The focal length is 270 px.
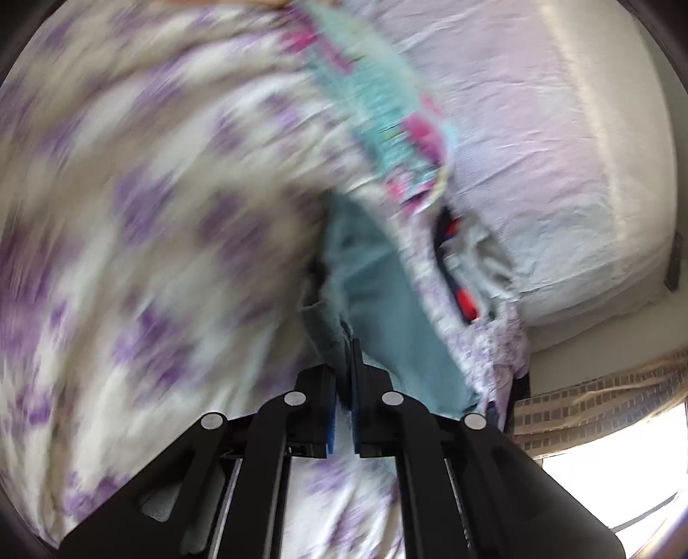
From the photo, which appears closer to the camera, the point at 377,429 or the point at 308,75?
the point at 377,429

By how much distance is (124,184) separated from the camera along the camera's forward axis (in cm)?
9.5

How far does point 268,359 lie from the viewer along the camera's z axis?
16.4 cm

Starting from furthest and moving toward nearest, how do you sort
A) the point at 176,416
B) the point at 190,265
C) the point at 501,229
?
the point at 501,229 → the point at 190,265 → the point at 176,416

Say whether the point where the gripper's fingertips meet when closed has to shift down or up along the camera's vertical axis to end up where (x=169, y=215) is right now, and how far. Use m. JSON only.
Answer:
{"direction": "up", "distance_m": 0.073}

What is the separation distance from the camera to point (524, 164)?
62.1 cm

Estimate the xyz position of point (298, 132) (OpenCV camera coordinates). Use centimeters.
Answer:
(-4.7, -16.2, 25.0)

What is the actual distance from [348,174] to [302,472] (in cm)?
31.6

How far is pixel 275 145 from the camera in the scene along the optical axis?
0.217 m

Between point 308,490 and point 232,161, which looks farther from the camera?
point 232,161

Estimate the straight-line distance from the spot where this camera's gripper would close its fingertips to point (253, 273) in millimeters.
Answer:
83

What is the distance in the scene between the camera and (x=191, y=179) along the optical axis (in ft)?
0.465

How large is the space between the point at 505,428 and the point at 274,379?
1129 mm

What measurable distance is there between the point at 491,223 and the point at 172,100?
90.8 centimetres

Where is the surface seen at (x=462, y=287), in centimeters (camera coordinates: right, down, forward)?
(28.9, 1.1, 58.6)

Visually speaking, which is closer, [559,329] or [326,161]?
[326,161]

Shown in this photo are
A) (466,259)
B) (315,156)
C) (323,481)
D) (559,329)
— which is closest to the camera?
(323,481)

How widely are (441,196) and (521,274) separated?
0.443 meters

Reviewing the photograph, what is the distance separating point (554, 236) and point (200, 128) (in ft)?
3.273

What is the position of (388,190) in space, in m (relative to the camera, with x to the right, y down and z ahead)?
(0.074, -0.145, 0.397)

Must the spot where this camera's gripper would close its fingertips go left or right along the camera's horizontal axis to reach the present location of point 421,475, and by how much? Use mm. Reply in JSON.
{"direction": "right", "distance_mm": 18}

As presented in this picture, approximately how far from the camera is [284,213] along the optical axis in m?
0.212

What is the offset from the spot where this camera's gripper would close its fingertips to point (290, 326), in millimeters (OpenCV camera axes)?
(-37, -3, 57)

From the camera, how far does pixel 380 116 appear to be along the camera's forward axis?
357 millimetres

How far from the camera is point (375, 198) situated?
352 millimetres

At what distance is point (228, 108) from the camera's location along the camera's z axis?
166 mm

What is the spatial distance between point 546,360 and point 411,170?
3.952 feet
